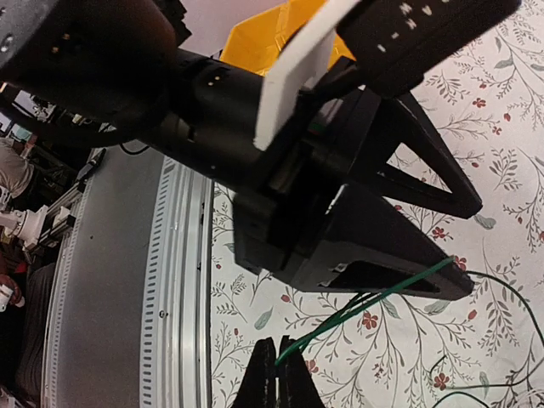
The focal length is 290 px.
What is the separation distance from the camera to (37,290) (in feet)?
2.134

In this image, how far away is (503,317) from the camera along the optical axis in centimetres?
17.8

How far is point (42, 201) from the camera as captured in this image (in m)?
2.470

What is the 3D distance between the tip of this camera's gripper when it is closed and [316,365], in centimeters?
18.4

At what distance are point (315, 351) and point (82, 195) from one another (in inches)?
30.22

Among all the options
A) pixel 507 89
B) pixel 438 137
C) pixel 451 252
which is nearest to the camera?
pixel 438 137

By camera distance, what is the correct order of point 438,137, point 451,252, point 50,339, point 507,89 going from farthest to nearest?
point 50,339
point 507,89
point 451,252
point 438,137

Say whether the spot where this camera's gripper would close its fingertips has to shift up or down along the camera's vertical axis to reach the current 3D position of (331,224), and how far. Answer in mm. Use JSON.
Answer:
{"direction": "up", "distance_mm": 46}

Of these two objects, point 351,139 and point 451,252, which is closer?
point 351,139

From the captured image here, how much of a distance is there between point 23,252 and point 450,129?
1256 millimetres

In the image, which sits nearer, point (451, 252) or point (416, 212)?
point (451, 252)

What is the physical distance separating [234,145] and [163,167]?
1.488 ft

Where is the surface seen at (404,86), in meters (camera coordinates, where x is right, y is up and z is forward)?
(0.034, 0.031, 0.067)

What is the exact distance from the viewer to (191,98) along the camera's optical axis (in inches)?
4.56

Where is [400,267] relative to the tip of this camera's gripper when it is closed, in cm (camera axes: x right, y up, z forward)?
(4.5, 2.9, 0.3)

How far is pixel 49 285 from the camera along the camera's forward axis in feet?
2.012

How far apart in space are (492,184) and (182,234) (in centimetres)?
40.1

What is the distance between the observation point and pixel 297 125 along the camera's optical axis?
0.098 metres

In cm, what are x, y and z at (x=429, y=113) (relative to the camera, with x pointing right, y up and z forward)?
(18.7, 10.6, 30.1)

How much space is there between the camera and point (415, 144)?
0.399 ft

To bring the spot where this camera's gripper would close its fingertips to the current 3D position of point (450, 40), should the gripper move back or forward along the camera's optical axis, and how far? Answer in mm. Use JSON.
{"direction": "back", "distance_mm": 43}

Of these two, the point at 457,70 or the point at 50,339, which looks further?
the point at 50,339

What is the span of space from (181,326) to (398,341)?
0.852ft

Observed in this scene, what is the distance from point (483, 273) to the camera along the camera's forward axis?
20.4 centimetres

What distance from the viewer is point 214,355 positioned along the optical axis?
0.297 metres

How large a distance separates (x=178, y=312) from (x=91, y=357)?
0.811 feet

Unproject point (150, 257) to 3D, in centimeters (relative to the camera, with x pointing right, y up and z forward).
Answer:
(-19.3, -8.7, 42.4)
